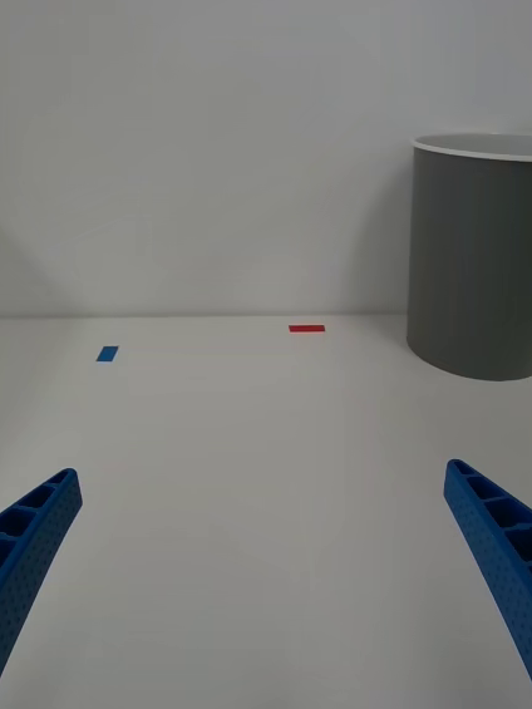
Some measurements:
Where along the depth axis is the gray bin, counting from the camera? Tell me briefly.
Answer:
Measured from the camera, the gray bin is 44.5 centimetres away.
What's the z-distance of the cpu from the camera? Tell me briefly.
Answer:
I can't spot any cpu.
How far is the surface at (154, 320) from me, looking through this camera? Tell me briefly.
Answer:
In camera coordinates, the surface at (154, 320) has a depth of 65.3 centimetres.
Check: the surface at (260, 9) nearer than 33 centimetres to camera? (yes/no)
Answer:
no
